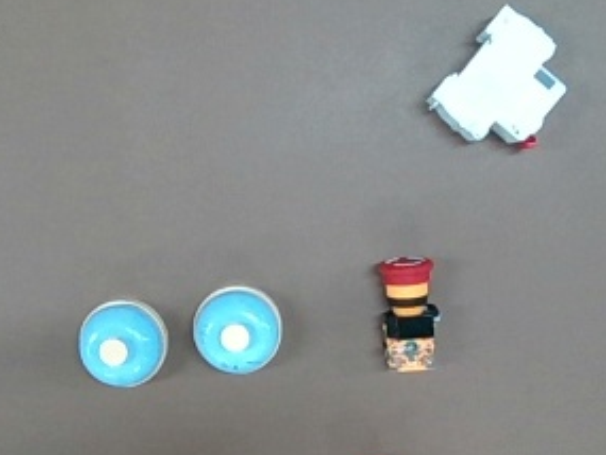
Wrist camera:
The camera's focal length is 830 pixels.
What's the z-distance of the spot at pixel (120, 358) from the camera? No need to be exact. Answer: About 22 in from the camera.
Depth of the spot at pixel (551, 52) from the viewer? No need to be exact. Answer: Looks like 22 in.
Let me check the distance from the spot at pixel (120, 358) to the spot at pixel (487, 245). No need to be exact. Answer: 11 in
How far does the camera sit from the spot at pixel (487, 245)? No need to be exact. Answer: Its depth is about 23 in.
